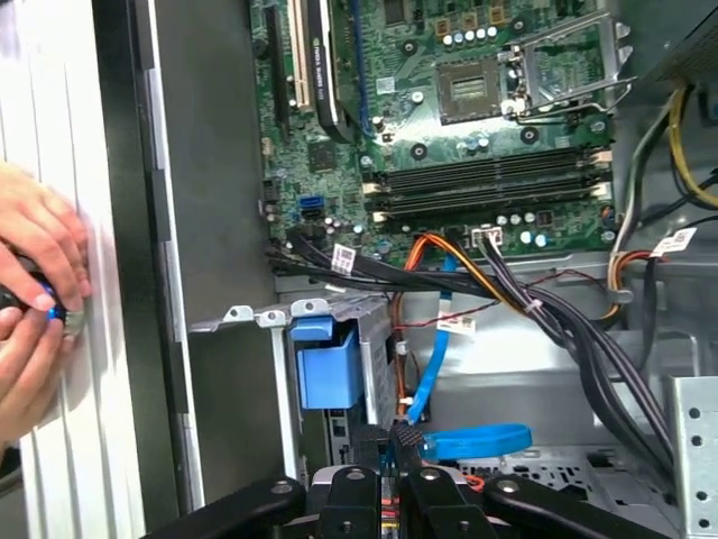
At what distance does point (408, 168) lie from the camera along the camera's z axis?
314mm

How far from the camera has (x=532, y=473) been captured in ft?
0.992

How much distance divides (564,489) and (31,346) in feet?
1.370

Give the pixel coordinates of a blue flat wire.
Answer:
(432, 372)

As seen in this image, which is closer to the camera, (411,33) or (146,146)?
(146,146)

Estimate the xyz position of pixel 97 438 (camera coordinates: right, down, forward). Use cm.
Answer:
(-24.1, 15.3, 41.0)

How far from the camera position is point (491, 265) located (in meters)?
0.266

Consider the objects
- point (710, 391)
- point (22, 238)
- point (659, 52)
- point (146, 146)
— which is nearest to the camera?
point (710, 391)

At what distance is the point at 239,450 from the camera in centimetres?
26.7

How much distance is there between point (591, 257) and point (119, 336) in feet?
1.290

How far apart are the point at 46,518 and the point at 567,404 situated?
485 millimetres

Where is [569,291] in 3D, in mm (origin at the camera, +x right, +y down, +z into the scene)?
(147, 12, 306)

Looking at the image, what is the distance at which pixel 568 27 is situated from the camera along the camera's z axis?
28.9cm

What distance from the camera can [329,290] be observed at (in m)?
0.335

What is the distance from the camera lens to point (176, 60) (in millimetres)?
215

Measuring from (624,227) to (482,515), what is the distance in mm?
250

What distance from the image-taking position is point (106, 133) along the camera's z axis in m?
0.192

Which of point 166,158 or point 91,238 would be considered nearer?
point 166,158
